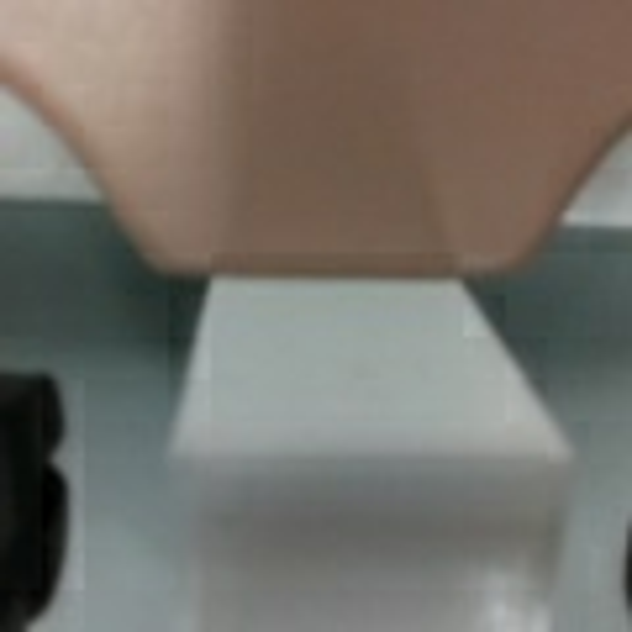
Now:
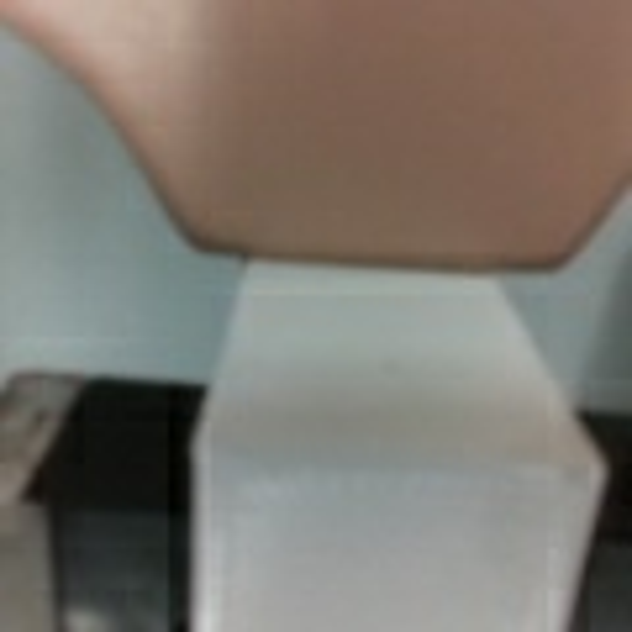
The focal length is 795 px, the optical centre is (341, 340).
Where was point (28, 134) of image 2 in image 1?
out of view
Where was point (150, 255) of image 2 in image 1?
out of view
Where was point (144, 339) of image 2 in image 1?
out of view
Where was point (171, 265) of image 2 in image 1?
out of view
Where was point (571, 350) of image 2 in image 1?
out of view
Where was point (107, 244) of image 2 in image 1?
out of view
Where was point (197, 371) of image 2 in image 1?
out of view
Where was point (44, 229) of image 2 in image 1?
out of view
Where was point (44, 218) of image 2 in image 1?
out of view
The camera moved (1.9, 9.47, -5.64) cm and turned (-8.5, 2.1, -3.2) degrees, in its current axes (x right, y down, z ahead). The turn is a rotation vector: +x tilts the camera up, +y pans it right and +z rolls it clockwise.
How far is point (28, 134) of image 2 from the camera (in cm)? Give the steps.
Match in image 1: out of view, so can't triangulate
Depth by eye ≈ 21.1 cm
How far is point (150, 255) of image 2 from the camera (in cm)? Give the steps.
Match in image 1: out of view, so can't triangulate
Depth by eye ≈ 22.7 cm
